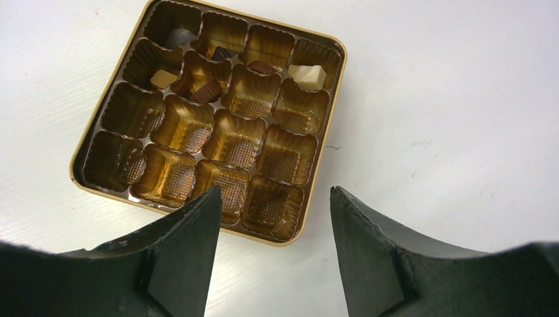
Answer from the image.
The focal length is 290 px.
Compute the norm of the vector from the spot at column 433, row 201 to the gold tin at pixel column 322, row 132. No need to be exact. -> Roughly 0.14 meters
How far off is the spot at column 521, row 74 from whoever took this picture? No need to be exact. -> Roughly 0.31 meters
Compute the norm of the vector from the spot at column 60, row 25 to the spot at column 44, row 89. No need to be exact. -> Roughly 0.07 meters
